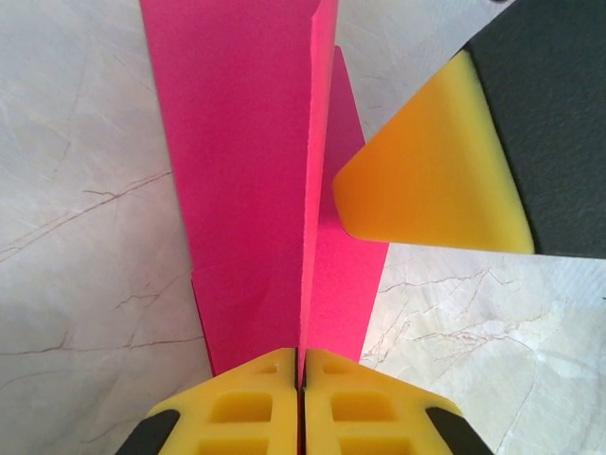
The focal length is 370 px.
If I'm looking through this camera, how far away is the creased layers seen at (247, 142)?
I'd estimate 127 mm.
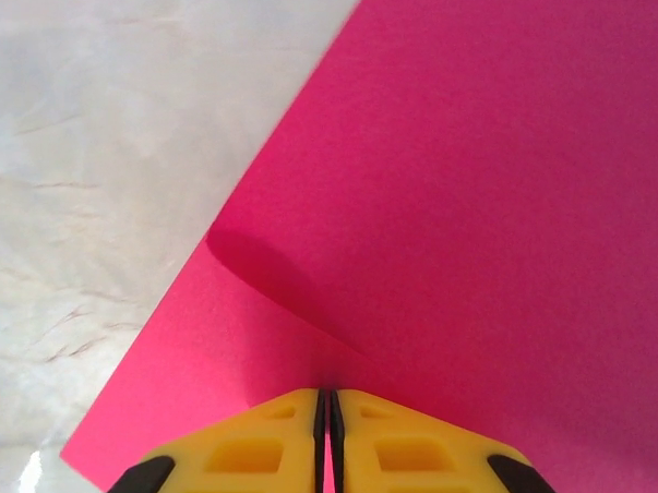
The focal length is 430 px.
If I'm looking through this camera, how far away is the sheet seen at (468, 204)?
I'd estimate 72 mm.
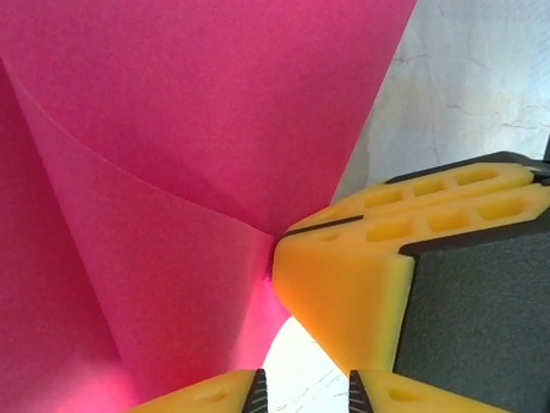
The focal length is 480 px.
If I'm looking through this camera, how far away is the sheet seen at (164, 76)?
I'd estimate 89 mm.
